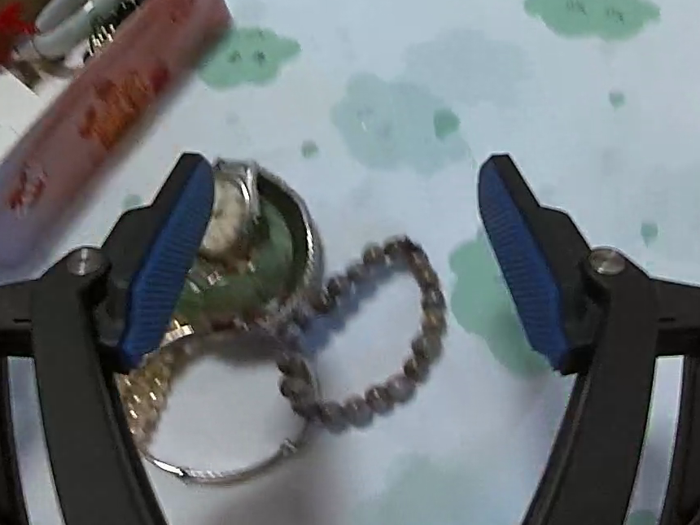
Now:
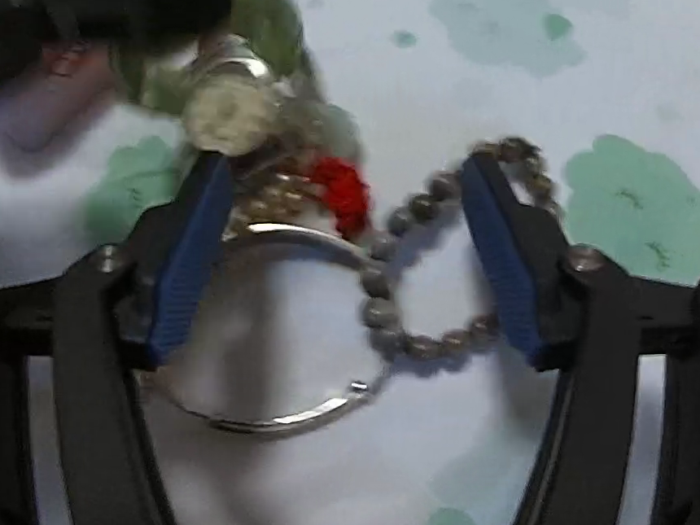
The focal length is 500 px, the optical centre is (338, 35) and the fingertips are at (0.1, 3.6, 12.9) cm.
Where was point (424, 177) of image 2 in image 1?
[325, 277]
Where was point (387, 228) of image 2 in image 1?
[295, 321]
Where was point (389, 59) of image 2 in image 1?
[295, 171]
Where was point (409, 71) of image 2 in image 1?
[312, 181]
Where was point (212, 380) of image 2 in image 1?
[165, 438]
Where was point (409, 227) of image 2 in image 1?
[314, 320]
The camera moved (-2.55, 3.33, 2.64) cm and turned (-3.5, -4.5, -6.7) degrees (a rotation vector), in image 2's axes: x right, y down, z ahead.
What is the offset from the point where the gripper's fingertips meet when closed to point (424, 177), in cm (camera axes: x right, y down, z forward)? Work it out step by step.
In image 1: (325, 277)
Lens distortion: too large to triangulate
Depth by eye ≈ 14.5 cm
Right of the camera ≈ 2.6 cm
Down from the camera ≈ 4.3 cm
Offset = (right, down, depth) - fingertips = (2.6, 4.3, 14.5) - (0.1, 3.6, 12.9) = (2.5, 0.7, 1.6) cm
Would closing now pinch that exact spot? maybe
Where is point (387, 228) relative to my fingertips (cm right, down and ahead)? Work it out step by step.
In image 1: (295, 321)
Lens distortion: too large to triangulate
Depth by eye ≈ 12.9 cm
Right of the camera ≈ 1.3 cm
Down from the camera ≈ 5.3 cm
Offset = (right, down, depth) - fingertips = (1.3, 5.3, 12.9) - (0.1, 3.6, 12.9) = (1.2, 1.7, 0.0) cm
Would closing now pinch that exact spot? maybe
